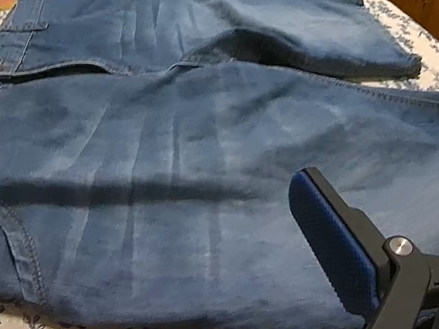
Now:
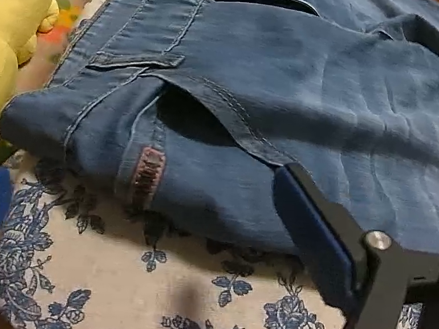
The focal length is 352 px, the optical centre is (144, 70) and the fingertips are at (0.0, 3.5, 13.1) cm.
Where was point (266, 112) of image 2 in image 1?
[3, 187]
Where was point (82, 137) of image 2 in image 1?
out of view
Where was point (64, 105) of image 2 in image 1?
out of view
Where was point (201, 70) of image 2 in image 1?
out of view
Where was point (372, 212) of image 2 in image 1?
[100, 267]
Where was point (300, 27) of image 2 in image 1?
[75, 92]
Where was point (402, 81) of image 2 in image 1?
[199, 113]
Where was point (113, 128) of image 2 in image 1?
out of view
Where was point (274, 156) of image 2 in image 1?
[8, 222]
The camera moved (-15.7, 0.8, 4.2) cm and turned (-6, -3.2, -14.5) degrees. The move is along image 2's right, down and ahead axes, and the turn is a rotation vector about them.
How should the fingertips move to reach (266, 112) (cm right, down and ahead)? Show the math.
In image 1: (3, 187)
Lens distortion: too large to triangulate
Depth by eye ≈ 17.5 cm
Right of the camera ≈ 6.4 cm
Down from the camera ≈ 2.2 cm
From the fingertips = (right, down, depth) - fingertips = (6.4, 2.2, 17.5) - (0.0, 3.5, 13.1) = (6.4, -1.3, 4.4) cm
If I closed now, would that point be between the fingertips? no
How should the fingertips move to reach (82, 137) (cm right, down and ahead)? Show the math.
In image 1: out of view, so can't triangulate
Depth by eye ≈ 14.9 cm
Right of the camera = (x - centre x) × depth / focal length = (82 - 144) × 14.9 / 352 = -2.6 cm
Down from the camera = (y - centre y) × depth / focal length = (137 - 70) × 14.9 / 352 = 2.8 cm
From the fingertips = (right, down, depth) - fingertips = (-2.6, 2.8, 14.9) - (0.0, 3.5, 13.1) = (-2.6, -0.7, 1.8) cm
If I closed now, would that point be between the fingertips? no
